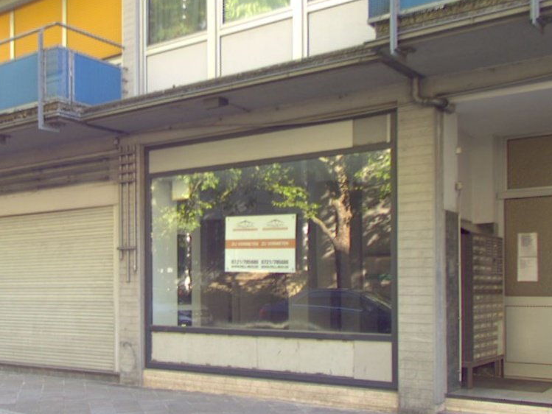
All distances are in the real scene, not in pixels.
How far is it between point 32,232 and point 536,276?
23.8 feet

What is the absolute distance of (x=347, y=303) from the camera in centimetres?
2038

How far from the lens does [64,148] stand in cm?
1108

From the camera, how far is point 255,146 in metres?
9.60

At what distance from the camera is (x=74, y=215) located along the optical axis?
11.0 metres

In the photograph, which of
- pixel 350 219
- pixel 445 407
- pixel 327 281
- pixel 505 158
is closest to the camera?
pixel 445 407

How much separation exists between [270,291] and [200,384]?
1107cm

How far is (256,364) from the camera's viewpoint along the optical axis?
30.6ft

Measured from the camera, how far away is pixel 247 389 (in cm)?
930

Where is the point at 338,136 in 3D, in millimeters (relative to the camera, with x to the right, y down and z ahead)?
(677, -787, 9077)

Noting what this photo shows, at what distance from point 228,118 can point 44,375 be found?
4904 millimetres

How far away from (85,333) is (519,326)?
5.89 metres

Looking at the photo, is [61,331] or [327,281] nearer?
[61,331]

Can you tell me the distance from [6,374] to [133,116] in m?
4.97

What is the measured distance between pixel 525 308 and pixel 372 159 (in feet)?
9.09

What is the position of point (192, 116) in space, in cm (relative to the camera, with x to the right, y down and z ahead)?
(-110, -115, 978)

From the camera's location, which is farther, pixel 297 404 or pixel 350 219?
pixel 350 219

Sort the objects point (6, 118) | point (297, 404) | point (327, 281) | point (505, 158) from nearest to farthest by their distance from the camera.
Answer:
1. point (297, 404)
2. point (6, 118)
3. point (505, 158)
4. point (327, 281)

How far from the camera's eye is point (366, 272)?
1720cm

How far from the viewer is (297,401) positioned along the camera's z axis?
8946 millimetres

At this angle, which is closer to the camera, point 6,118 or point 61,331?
point 6,118

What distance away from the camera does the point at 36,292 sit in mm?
11341

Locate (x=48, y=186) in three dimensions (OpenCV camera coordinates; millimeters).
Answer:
(-3586, -343, 11339)
